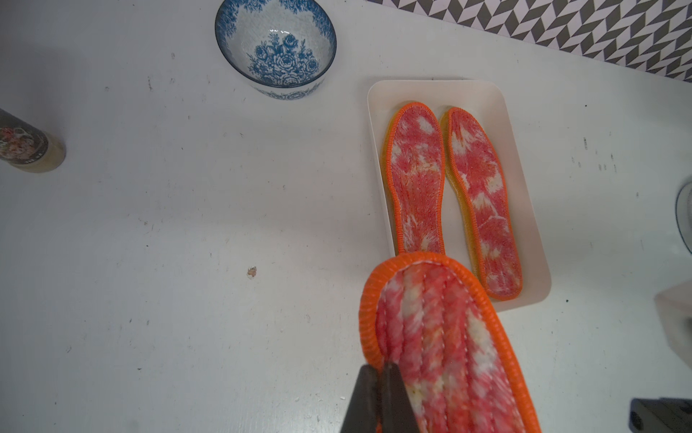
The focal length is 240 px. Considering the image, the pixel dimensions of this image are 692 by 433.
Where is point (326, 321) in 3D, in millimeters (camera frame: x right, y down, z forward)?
(-41, 100, 276)

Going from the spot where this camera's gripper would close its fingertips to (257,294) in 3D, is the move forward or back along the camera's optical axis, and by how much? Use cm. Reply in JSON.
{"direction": "forward", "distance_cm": 17.3}

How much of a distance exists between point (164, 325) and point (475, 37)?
58.0 cm

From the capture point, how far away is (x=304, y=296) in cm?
27.6

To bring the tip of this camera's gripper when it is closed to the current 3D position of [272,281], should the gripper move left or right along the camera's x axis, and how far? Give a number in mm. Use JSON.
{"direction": "left", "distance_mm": 102}

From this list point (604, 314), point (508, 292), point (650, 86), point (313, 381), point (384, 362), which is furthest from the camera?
point (650, 86)

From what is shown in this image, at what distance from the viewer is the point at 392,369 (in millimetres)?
85

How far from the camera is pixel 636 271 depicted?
0.367m

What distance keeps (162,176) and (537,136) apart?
20.66 inches

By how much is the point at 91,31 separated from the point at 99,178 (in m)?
0.175

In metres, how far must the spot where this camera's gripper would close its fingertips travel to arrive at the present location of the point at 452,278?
0.049

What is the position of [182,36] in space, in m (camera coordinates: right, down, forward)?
(-0.230, -0.228, 0.308)

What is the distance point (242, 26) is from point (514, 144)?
37.4 centimetres

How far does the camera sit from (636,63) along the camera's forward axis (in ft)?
1.493

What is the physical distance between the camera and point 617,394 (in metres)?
0.325

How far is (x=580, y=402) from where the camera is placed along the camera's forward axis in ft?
1.029

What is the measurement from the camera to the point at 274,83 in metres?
0.302

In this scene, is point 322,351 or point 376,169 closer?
point 322,351

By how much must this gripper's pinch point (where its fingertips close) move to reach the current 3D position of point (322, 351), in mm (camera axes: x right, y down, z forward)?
(-45, 78, 175)

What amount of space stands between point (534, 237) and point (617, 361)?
0.212 m

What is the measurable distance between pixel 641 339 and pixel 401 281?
0.475 m

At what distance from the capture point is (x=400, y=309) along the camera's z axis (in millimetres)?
99

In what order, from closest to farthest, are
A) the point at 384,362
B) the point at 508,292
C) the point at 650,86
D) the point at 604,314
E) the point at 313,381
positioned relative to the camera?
the point at 384,362, the point at 313,381, the point at 508,292, the point at 604,314, the point at 650,86

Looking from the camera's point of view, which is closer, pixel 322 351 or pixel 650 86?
pixel 322 351

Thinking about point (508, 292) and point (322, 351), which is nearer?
point (322, 351)

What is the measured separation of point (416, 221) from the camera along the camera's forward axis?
11.68 inches

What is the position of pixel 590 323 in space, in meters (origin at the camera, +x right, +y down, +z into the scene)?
(0.319, 0.125, 0.338)
